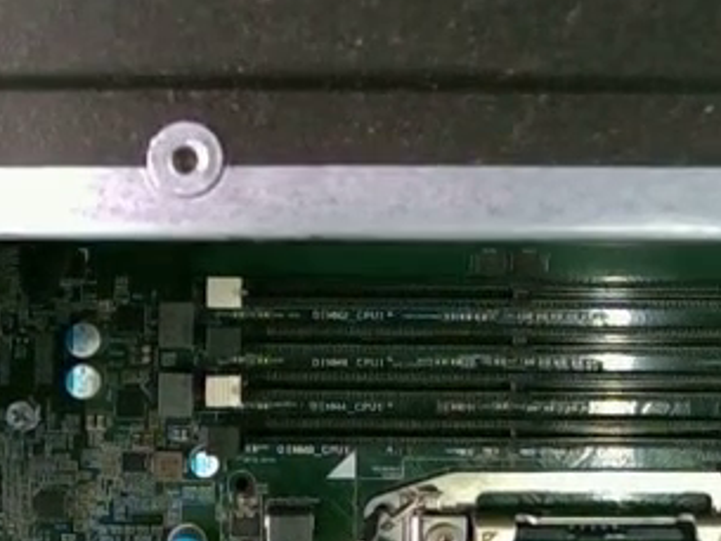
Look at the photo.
sensor-to-case wall located at 249,72 distance:
6.1 cm.
depth at point 190,478:
20.7 cm.
farther of point 388,341 and point 530,216:
Point 388,341.
shallower of point 412,64 and point 568,487:
Point 412,64.
Euclidean the case wall located at 249,72–point 190,478:
16.0 cm.
depth reading for point 405,31:
6.2 cm.
